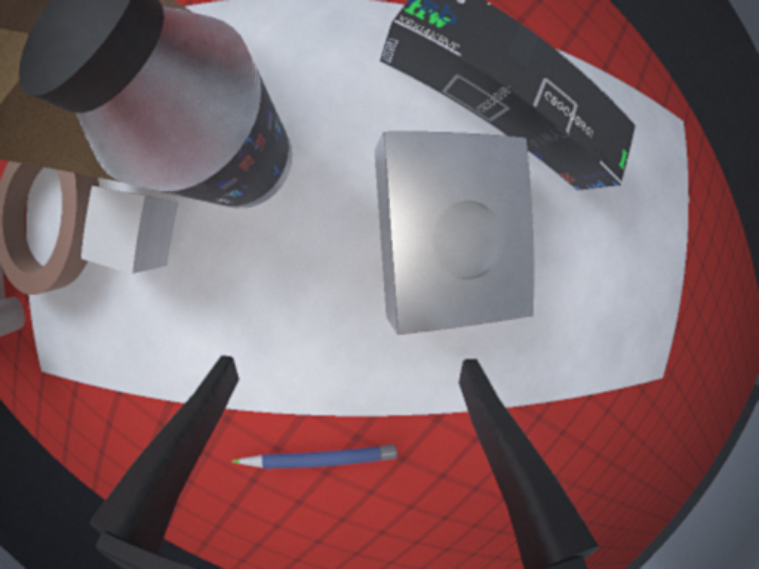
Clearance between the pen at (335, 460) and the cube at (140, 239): 130mm
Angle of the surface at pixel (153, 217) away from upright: 0 degrees
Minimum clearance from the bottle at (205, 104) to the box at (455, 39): 68mm
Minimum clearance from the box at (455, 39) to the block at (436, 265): 13mm
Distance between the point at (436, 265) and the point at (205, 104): 113mm
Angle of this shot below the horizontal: 78 degrees
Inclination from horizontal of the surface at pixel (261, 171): 90 degrees
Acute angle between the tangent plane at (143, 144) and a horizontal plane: 62 degrees
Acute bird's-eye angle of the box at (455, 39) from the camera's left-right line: 27 degrees
